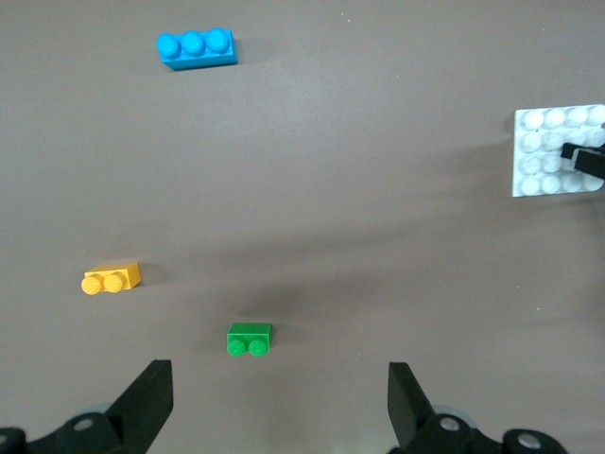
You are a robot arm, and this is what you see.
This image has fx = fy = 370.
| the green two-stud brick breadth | 63 millimetres |
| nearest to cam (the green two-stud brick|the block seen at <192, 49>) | The block |
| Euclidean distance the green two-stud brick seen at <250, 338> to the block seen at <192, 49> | 403 millimetres |
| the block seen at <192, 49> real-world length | 96 millimetres |
